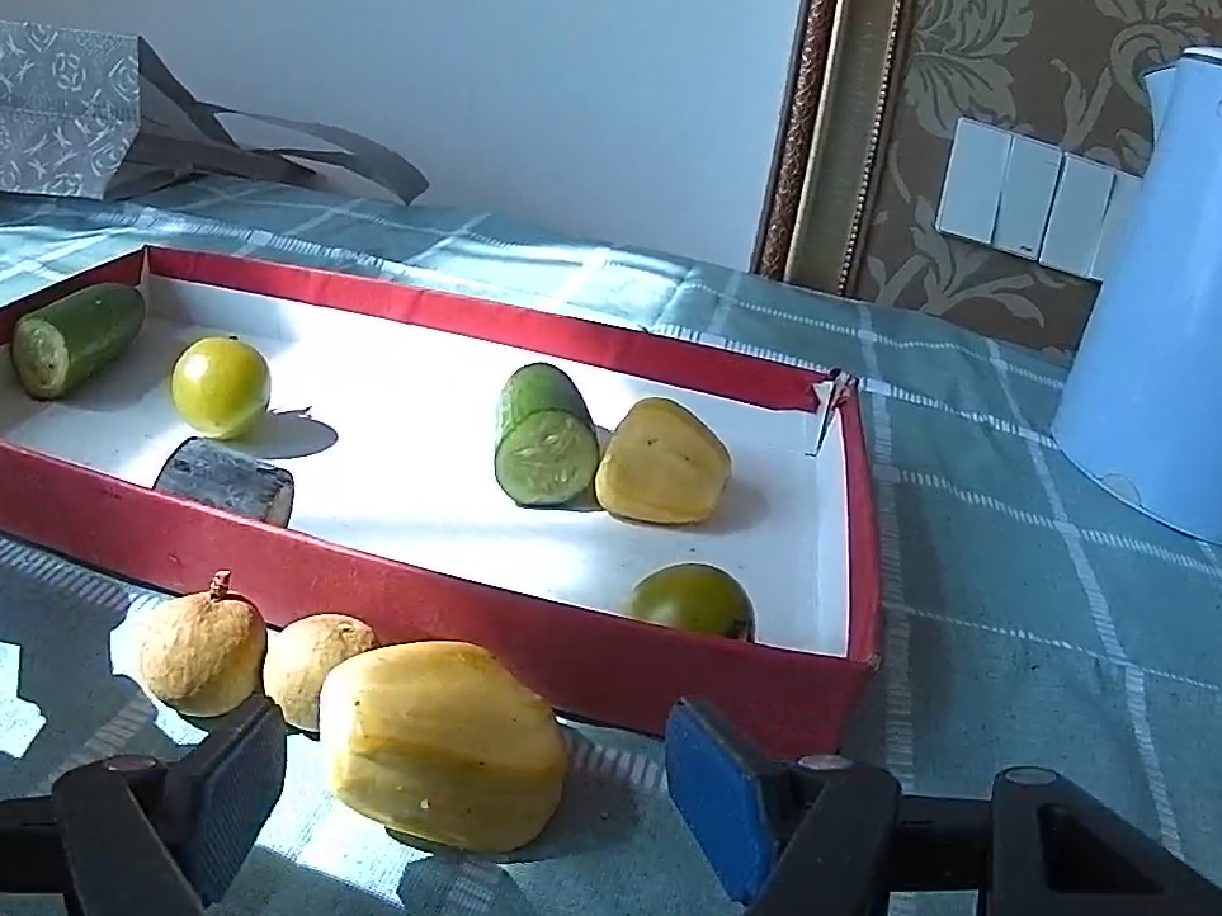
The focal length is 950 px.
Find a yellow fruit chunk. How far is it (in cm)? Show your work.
Position in the image: (447, 751)
Edge pixels: (320, 712), (565, 770)
Apparent size = √((565 - 320)² + (770 - 712)²) = 252 px
Real size ≈ 5.1 cm
Depth = focal length · real size / apparent size = 950 · 5.1 / 252 = 19.2 cm
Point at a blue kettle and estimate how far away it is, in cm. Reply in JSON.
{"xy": [1216, 350], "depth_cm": 34.4}
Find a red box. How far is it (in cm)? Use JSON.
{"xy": [616, 671], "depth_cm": 21.2}
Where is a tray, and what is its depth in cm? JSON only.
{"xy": [369, 437], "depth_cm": 33.7}
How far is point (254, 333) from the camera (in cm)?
40.6
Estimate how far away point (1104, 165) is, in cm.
57.2
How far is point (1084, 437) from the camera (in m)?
0.41
